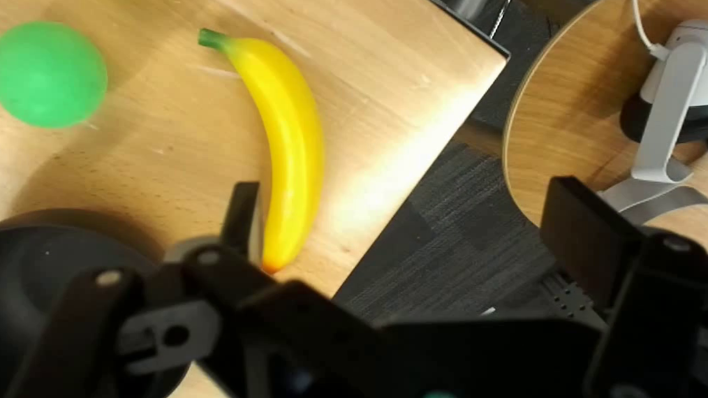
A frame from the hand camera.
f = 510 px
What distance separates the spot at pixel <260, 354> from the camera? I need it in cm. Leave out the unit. 9.0
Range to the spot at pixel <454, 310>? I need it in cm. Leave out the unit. 150.4
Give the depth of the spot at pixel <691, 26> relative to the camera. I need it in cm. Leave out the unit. 47.5
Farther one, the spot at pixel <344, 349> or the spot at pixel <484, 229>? spot at pixel <484, 229>
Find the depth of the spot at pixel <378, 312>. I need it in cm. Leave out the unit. 147.8
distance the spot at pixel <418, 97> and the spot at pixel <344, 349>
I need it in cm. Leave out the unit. 30.8
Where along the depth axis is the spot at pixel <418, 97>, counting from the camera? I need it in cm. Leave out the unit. 36.6
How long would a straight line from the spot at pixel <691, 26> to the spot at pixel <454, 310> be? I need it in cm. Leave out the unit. 113.5
